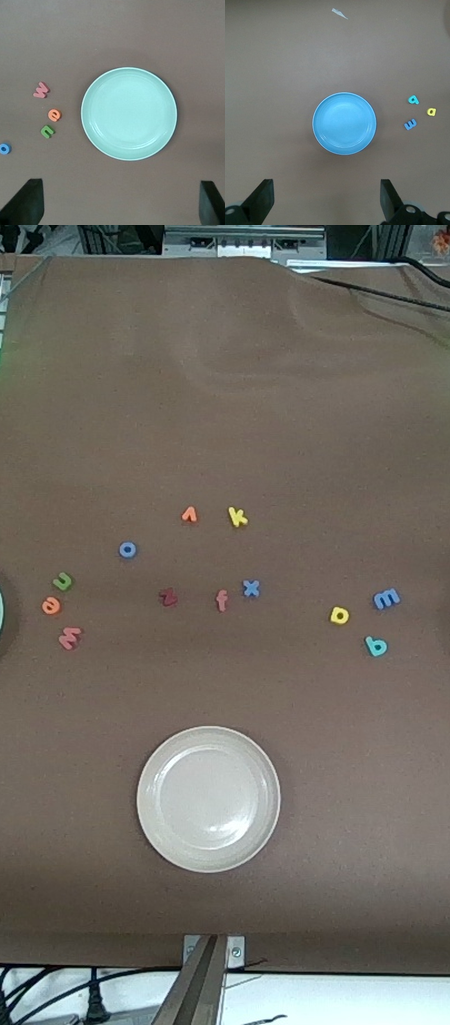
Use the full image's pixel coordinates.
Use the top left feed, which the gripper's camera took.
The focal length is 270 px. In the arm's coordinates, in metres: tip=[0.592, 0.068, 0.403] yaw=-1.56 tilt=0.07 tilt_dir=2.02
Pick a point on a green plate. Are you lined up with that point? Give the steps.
Green plate: at (129, 114)
Spot straight below the gripper: (146, 90)
Offset right in the image ≈ -0.037 m
Offset up in the image ≈ -0.052 m
Image right, in the arm's axes = (cos(yaw), sin(yaw)) = (cos(-1.56), sin(-1.56)) = (0.011, -1.000)
Image up, in the arm's axes = (-sin(yaw), cos(yaw)) = (1.000, 0.011)
Move = offset right × image right + offset up × image up = -0.037 × (0.011, -1.000) + (-0.052) × (1.000, 0.011) = (-0.052, 0.036) m
New position = tip + move = (0.592, 0.068) + (-0.052, 0.036) = (0.540, 0.104) m
Distance to move = √((-0.052)² + 0.036²) = 0.063 m
Lined up (within 0.02 m)? 0.063 ≥ 0.02, so no
